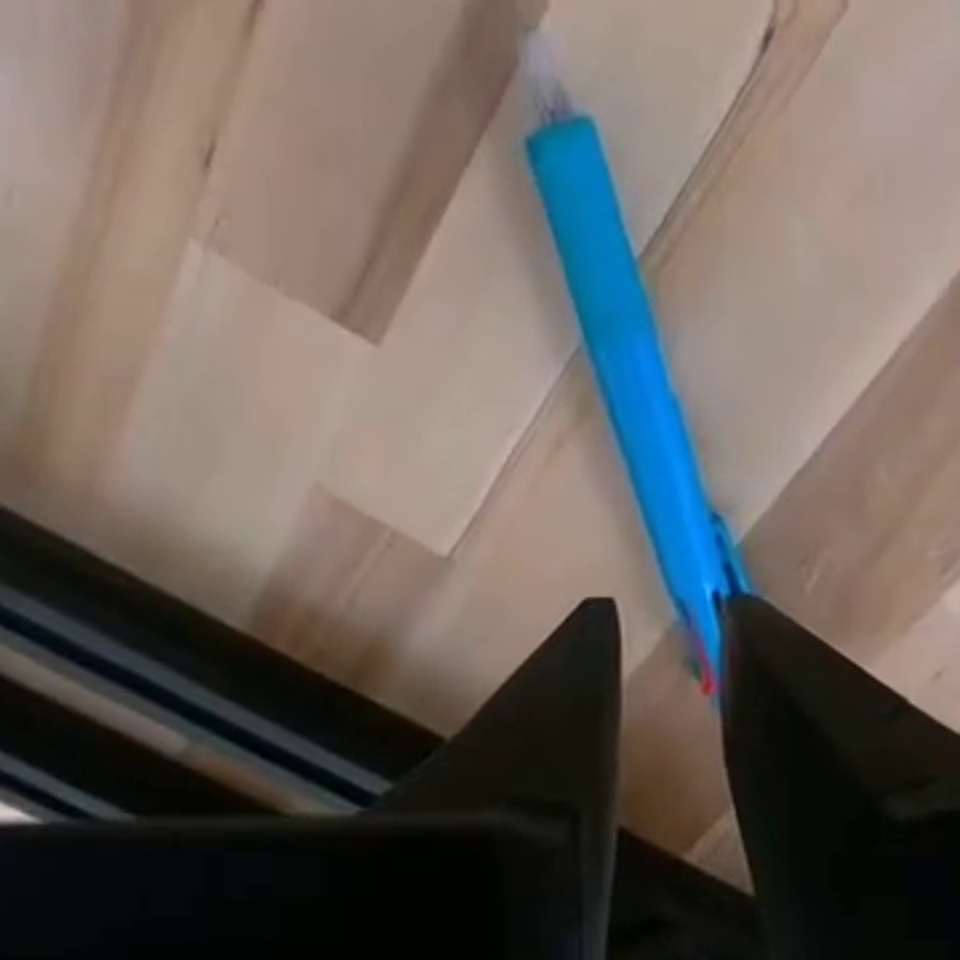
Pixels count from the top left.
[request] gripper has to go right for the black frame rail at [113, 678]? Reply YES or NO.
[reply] NO
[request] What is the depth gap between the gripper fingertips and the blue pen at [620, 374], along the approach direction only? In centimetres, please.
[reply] The along-axis distance from the fingertips to the blue pen at [620, 374] works out to 6.5 centimetres.
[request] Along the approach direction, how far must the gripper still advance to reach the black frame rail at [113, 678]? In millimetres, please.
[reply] Ignoring sideways offset, the black frame rail at [113, 678] is ahead of the fingertips along the tool axis by 78 millimetres.
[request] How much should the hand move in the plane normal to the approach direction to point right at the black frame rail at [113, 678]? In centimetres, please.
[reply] The in-plane displacement from the gripper axis to the black frame rail at [113, 678] amounts to 12.3 centimetres left and 5.9 centimetres down.
